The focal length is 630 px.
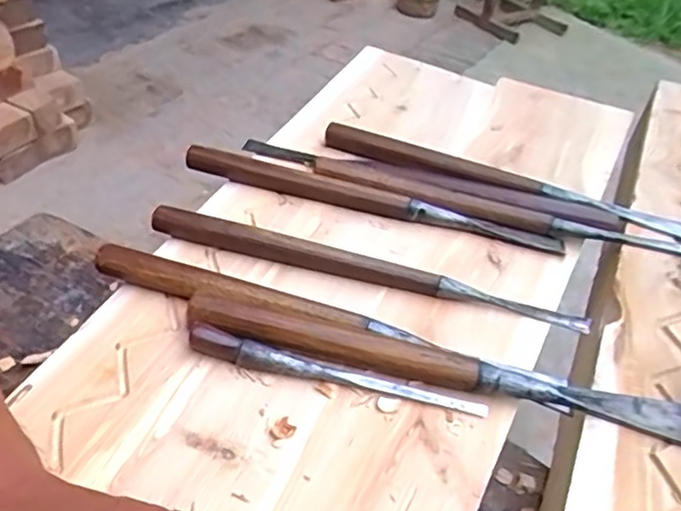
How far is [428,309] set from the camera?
36.3 centimetres

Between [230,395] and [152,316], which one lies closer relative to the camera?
[230,395]

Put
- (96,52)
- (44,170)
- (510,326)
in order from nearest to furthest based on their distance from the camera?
(510,326), (44,170), (96,52)

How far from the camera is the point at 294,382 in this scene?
1.001ft

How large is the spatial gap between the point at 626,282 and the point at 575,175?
17.2cm

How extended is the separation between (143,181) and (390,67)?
984 mm

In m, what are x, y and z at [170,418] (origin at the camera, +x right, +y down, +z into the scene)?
(-0.077, 0.074, 0.281)

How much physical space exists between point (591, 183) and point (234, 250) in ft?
1.028

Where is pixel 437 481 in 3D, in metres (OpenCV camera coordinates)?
(0.042, 0.098, 0.277)

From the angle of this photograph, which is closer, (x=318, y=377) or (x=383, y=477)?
(x=383, y=477)

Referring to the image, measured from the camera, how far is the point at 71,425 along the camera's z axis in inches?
10.85

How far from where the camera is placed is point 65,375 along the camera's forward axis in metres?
0.293

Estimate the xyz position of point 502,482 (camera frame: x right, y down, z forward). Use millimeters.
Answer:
(88, 124, 349)

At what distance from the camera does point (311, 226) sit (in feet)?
1.358

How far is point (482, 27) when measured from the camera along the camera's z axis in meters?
2.351

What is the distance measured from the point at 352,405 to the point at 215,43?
6.411 ft

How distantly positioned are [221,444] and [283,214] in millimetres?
181

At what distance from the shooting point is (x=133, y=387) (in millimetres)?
294

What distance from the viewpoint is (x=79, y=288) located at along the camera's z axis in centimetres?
42.7

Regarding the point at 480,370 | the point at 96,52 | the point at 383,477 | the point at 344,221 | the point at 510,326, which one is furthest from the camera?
the point at 96,52

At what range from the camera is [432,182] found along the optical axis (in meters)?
0.433

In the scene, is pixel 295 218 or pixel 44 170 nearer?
pixel 295 218

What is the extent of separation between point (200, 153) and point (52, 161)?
1235 mm
